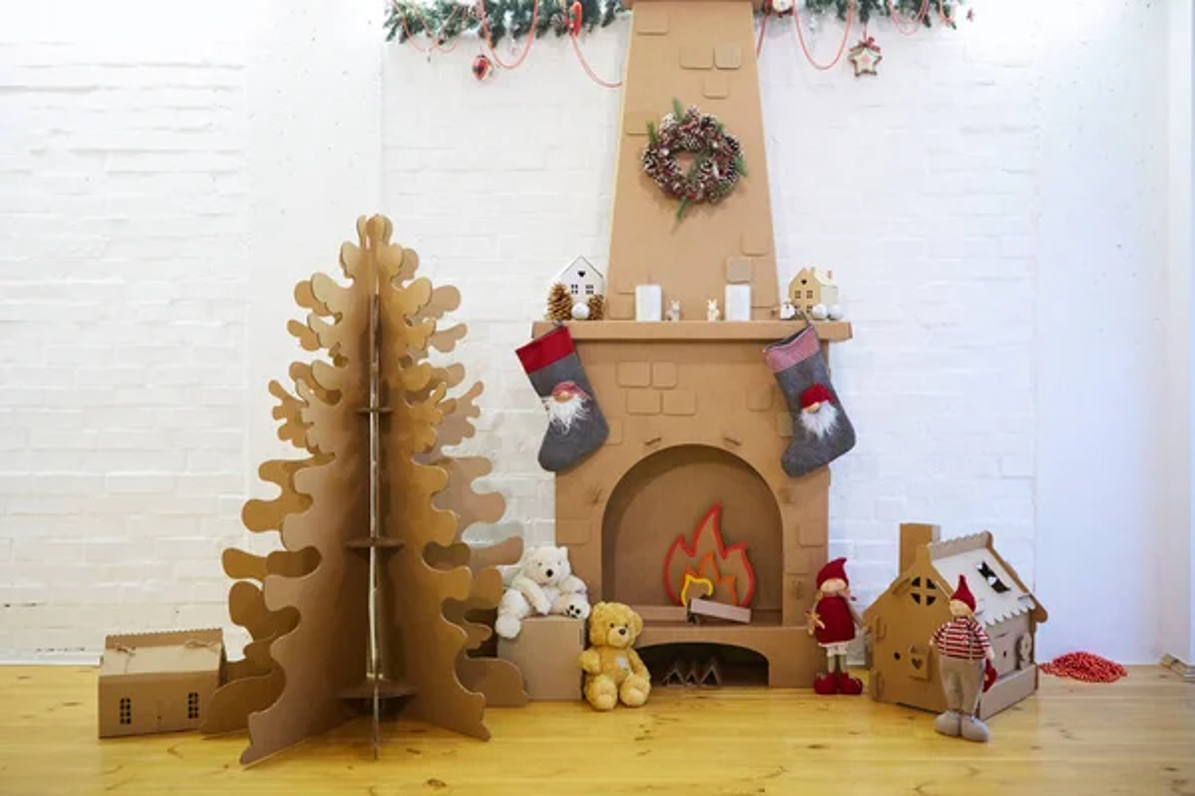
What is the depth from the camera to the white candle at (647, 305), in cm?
366.4
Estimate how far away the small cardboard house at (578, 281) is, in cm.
372.1
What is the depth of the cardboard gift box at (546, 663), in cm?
348.0
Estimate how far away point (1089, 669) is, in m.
3.786
